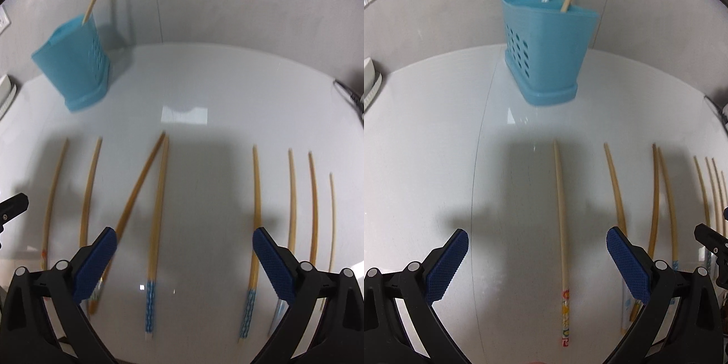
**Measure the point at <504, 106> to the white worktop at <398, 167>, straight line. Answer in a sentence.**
That's roughly 0.172 m.

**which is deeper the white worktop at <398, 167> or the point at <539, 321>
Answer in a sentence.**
That would be the white worktop at <398, 167>.

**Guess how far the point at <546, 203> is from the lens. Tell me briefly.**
0.177 m, roughly.

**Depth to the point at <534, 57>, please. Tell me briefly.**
About 0.149 m from the camera.

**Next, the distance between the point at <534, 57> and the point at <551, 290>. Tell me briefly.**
Somewhere around 0.242 m.

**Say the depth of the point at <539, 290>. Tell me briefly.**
Roughly 0.147 m from the viewpoint.

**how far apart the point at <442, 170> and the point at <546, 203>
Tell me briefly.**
roughly 0.127 m

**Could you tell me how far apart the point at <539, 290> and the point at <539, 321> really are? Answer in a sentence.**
That's roughly 0.038 m.

